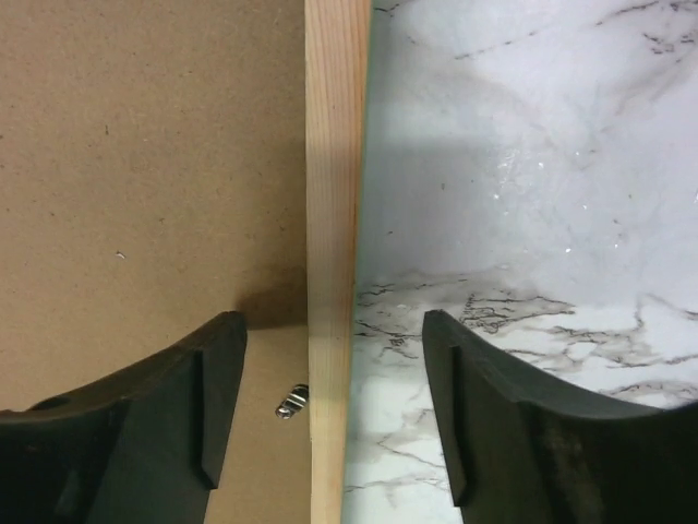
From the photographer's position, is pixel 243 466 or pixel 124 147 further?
pixel 243 466

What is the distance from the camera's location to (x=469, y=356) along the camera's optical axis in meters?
0.098

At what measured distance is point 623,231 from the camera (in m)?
0.139

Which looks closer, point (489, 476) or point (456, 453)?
point (489, 476)

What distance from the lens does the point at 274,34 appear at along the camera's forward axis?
0.380 feet

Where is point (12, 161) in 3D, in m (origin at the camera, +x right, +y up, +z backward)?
(-0.113, 0.034, -0.141)

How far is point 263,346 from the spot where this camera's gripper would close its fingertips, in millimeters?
40

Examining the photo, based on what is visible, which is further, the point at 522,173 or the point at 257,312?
the point at 257,312

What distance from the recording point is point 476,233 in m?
0.144

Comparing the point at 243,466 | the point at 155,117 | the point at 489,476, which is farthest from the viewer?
the point at 243,466

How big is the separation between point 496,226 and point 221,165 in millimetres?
92

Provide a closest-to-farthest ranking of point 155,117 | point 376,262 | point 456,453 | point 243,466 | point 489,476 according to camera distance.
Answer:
1. point 489,476
2. point 456,453
3. point 155,117
4. point 376,262
5. point 243,466

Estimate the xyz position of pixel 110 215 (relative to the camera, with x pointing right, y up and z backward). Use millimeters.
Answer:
(-84, 17, -148)

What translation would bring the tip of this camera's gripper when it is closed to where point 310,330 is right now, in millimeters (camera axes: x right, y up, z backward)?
(-9, -4, -5)

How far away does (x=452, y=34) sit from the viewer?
0.114 metres

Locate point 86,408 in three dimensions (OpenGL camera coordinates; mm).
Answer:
(-43, -23, -69)

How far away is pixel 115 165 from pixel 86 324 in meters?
0.073

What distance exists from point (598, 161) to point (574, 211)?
0.66 inches

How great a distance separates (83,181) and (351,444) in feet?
0.532

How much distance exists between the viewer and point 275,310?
163 mm

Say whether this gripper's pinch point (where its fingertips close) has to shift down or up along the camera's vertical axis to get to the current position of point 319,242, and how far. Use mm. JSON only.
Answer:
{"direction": "up", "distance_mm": 26}

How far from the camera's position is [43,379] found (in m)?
0.192

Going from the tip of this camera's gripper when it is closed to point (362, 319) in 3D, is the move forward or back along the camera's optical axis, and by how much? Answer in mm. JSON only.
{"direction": "forward", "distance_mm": 19}

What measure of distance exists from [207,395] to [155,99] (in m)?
0.088

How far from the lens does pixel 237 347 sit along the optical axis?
0.137m

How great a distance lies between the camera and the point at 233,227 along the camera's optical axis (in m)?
0.147

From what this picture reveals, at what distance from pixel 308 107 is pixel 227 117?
0.027 metres
